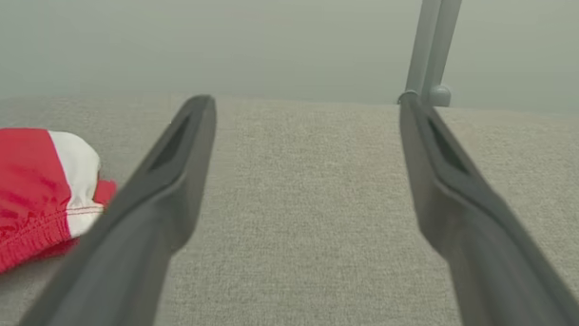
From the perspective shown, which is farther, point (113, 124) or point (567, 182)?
point (113, 124)

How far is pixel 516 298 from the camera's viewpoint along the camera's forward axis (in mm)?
67

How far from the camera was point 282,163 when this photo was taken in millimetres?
380

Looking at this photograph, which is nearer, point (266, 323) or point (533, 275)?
point (533, 275)

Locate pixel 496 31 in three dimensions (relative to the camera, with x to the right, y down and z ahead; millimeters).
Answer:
(349, -219, 752)

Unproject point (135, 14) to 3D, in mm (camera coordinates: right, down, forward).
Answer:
(-244, -233, 703)

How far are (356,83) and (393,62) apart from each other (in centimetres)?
7.2

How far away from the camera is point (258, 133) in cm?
41.9

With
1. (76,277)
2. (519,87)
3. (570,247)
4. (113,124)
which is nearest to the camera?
(76,277)

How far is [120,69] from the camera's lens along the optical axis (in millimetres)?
758

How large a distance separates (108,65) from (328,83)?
0.369 m

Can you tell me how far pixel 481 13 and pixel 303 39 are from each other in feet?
0.973

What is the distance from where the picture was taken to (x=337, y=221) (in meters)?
0.330

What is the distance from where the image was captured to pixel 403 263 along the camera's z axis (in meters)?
0.304

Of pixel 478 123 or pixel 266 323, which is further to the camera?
pixel 478 123

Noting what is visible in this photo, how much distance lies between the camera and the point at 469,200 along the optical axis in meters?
0.080

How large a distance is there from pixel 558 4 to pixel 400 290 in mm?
664

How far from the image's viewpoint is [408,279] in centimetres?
29.5

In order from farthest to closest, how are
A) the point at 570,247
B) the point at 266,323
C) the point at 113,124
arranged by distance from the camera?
the point at 113,124
the point at 570,247
the point at 266,323

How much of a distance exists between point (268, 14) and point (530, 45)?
1.481 ft

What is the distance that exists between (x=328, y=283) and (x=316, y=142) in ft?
0.493

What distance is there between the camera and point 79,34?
2.360 feet

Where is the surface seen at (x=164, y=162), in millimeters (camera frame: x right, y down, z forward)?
(-23, 0, 87)
